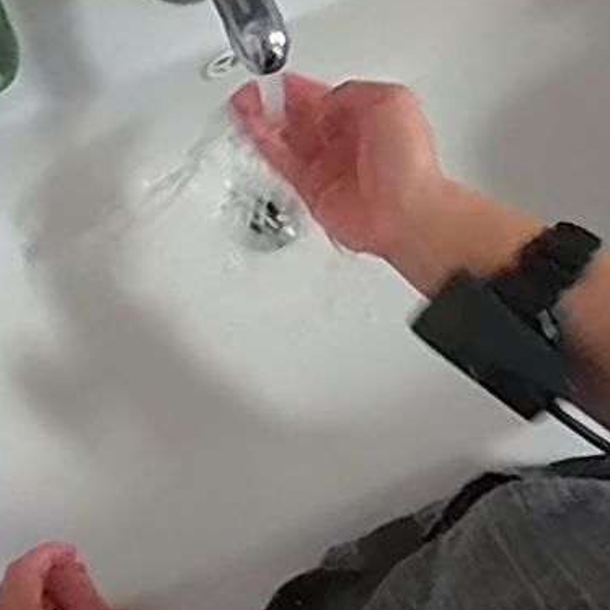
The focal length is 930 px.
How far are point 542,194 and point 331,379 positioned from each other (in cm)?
19.7

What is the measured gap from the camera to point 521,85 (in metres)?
0.65

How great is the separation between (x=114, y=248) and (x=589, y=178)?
13.18 inches

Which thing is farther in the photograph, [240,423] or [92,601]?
[240,423]

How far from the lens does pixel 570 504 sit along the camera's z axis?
12.77 inches

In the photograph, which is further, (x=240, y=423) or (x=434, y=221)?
(x=240, y=423)

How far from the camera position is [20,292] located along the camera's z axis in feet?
2.12

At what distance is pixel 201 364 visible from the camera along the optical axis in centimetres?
68.5

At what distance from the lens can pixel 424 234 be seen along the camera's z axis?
0.46 metres

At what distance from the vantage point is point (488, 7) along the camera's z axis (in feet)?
2.09

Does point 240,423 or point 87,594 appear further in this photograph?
point 240,423

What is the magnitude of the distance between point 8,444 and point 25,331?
79 mm

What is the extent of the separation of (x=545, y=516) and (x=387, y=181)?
0.20m

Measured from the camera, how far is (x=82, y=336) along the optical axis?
26.12 inches

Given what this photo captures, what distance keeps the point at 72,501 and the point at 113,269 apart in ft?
0.54

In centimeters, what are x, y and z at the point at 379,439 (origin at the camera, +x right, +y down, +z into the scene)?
(5.2, 9.6, 68.2)

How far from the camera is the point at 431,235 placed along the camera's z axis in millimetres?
463

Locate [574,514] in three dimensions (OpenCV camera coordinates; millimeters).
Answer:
(87, 68, 316)

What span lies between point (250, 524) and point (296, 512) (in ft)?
0.11

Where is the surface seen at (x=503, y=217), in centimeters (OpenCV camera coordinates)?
(9.5, -4.2, 45.6)

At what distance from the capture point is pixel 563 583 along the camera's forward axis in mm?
274
